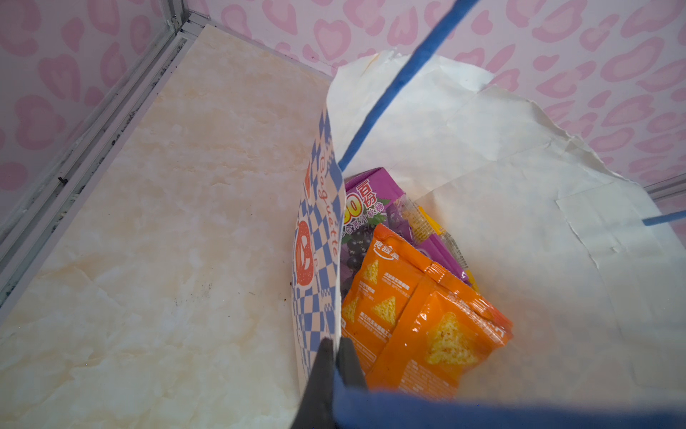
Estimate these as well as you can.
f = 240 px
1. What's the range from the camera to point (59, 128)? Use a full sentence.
From the viewpoint of this photo, point (59, 128) is 34 cm away.
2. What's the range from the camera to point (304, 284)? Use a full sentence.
From the viewpoint of this photo, point (304, 284) is 15 cm away.
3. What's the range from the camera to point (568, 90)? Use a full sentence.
From the viewpoint of this photo, point (568, 90) is 48 cm away.
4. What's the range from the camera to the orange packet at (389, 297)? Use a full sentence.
From the viewpoint of this photo, the orange packet at (389, 297) is 23 cm away.
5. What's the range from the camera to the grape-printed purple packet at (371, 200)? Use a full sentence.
From the viewpoint of this photo, the grape-printed purple packet at (371, 200) is 27 cm away.
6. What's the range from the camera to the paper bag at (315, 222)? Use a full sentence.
From the viewpoint of this photo, the paper bag at (315, 222) is 12 cm away.
